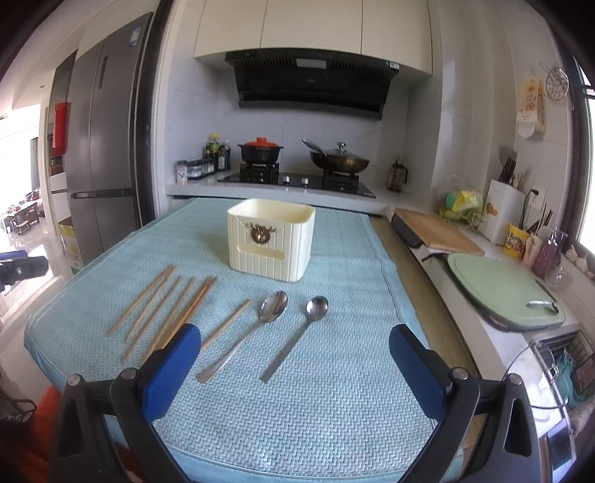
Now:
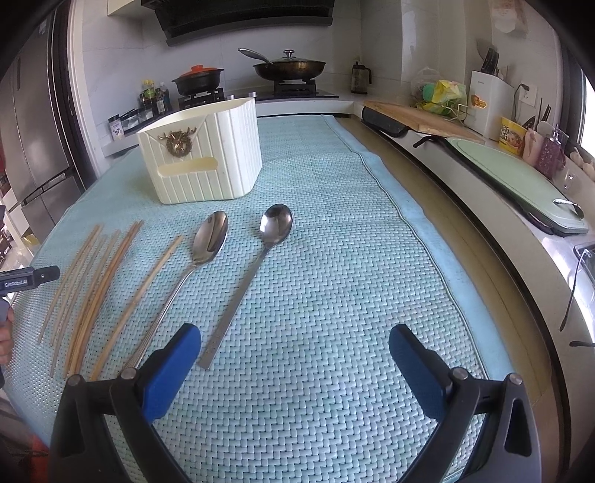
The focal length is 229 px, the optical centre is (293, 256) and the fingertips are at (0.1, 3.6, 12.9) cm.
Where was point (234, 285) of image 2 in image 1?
[287, 340]
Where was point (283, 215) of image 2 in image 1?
[323, 304]
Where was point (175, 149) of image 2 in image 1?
[258, 237]
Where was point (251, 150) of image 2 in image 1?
[306, 250]
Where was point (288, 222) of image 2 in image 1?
[325, 309]
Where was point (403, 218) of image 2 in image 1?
[399, 316]
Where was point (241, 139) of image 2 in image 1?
[303, 243]
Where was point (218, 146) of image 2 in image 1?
[288, 246]
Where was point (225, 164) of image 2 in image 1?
[289, 258]
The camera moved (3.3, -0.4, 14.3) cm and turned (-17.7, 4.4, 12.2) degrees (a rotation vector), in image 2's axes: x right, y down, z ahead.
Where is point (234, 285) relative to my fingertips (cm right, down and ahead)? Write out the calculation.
In image 1: (287, 340)
Lens distortion: small
With the camera's turn undone = (287, 340) rotated by (17.7, -4.4, -12.2) degrees = (280, 268)
Parallax in x = 280 - 234 = 46 px
Pixels from centre = 280 - 293 = -13 px
Depth = (focal length * move right - pixels from centre * move ahead) / parallax = (229 * 3.3 - (-13) * 14.3) / 46 = (755.7 - (-185.9)) / 46 = 941.6 / 46 = 20.5 cm
Right of the camera ~ -5.5 cm
Down from the camera ~ 2.6 cm
Offset = (right, down, depth) - fingertips = (-5.5, 2.6, 20.5) - (0.1, 3.6, 12.9) = (-5.6, -1.0, 7.6) cm
Would closing now pinch that exact spot? no
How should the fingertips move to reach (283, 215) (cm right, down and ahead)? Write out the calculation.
In image 1: (323, 304)
Lens distortion: small
With the camera's turn undone = (323, 304) rotated by (17.7, -4.4, -12.2) degrees = (307, 227)
Parallax in x = 307 - 283 = 24 px
Pixels from centre = 307 - 293 = 14 px
Depth = (focal length * move right - pixels from centre * move ahead) / parallax = (229 * 3.3 - 14 * 14.3) / 24 = (755.7 - 200.2) / 24 = 555.5 / 24 = 23.1 cm
Right of the camera = (x - centre x) * depth / focal length = (283 - 293) * 23.1 / 229 = -1.0 cm
Down from the camera = (y - centre y) * depth / focal length = (215 - 256) * 23.1 / 229 = -4.1 cm
Offset = (right, down, depth) - fingertips = (-1.0, -4.1, 23.1) - (0.1, 3.6, 12.9) = (-1.1, -7.7, 10.2) cm
Would closing now pinch that exact spot? no
